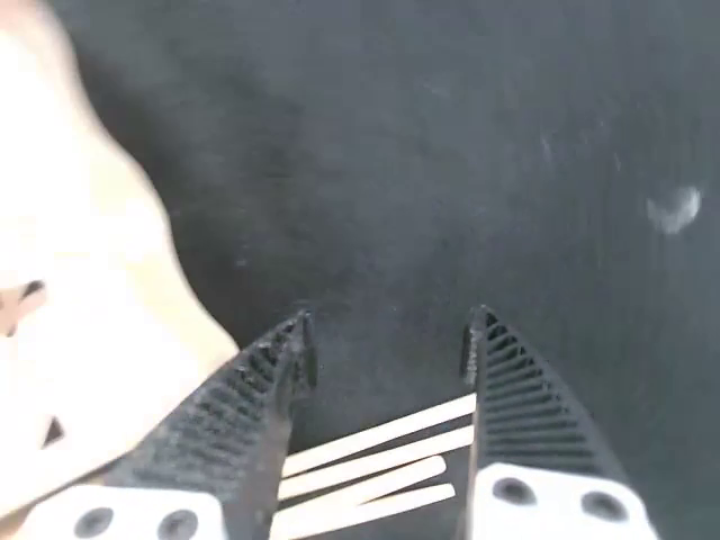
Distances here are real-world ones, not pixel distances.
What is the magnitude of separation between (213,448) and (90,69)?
0.523 ft

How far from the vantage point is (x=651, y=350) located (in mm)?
199

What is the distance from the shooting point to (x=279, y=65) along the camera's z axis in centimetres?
19.3

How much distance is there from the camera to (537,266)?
197 millimetres

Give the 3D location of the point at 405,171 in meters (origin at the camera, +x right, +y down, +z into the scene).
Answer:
(0.020, -0.035, 0.194)

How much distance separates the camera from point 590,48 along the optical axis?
0.675ft

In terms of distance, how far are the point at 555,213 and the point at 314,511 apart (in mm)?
142

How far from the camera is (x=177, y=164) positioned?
0.186 m

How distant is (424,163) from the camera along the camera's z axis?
195 mm

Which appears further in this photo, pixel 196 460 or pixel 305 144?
pixel 305 144

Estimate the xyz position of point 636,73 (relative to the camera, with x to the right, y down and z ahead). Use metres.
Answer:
(0.114, -0.077, 0.207)

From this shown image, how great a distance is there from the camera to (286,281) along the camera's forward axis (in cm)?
18.7

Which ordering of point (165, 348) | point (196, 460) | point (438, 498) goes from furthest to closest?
point (438, 498), point (165, 348), point (196, 460)

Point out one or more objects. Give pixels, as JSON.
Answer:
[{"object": "basket", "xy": [69, 336]}]

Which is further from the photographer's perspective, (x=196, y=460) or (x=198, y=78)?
(x=198, y=78)

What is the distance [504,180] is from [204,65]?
4.77 inches

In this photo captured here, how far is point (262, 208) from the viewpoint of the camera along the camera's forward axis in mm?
188

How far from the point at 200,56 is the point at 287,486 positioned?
0.521ft
